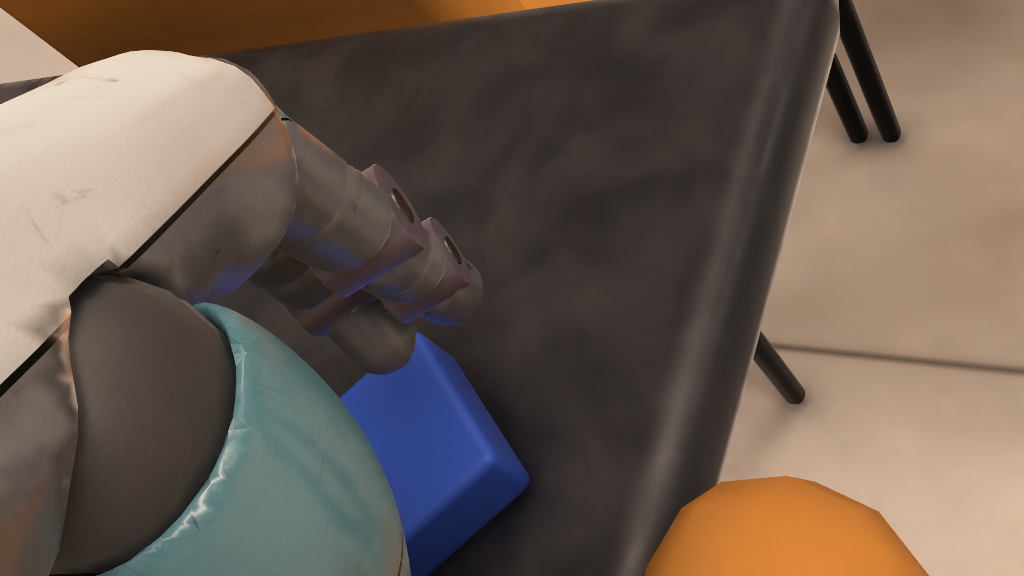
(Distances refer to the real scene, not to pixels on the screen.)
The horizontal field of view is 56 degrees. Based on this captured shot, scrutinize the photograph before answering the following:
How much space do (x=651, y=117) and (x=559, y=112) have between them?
46mm

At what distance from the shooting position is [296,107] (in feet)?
1.72

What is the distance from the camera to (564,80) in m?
0.42

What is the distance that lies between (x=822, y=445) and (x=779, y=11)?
0.79 meters

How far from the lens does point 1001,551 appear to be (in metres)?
0.93

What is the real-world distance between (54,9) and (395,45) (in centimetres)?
36.4

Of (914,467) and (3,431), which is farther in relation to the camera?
(914,467)

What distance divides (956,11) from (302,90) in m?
1.03

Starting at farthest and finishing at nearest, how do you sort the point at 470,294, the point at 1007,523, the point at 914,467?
the point at 914,467 > the point at 1007,523 > the point at 470,294

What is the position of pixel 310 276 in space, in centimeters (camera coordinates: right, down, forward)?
(-4.9, -0.3, 23.6)

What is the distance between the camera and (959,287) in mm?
1080

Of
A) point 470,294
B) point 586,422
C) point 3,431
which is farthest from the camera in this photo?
point 586,422

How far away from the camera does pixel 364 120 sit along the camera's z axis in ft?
1.59

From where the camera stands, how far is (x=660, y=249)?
0.35m

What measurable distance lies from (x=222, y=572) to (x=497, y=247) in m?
0.30

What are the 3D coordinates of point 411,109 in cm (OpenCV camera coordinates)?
(-4.9, -8.7, 46.9)

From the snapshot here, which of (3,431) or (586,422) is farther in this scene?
(586,422)

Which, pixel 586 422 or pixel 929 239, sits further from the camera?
pixel 929 239

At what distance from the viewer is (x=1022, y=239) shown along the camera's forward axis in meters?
1.07

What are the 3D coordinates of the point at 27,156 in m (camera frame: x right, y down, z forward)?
(-0.049, -0.013, 0.097)

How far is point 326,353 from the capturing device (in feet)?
1.37

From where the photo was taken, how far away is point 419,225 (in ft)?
0.71
